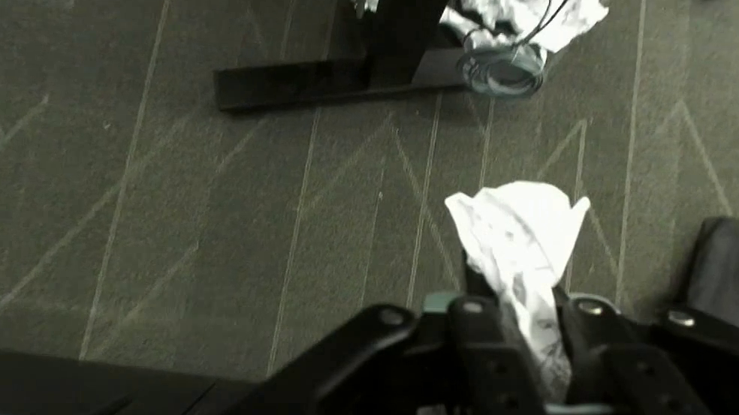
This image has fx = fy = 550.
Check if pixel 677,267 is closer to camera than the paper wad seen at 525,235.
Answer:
no
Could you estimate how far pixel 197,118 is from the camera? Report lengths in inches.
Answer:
40.6 inches
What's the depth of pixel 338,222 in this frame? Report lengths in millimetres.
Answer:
1032 millimetres
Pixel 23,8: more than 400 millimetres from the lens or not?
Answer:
yes
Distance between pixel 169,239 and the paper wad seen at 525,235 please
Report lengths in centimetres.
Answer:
92.9 centimetres
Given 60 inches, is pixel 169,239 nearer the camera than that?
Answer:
yes
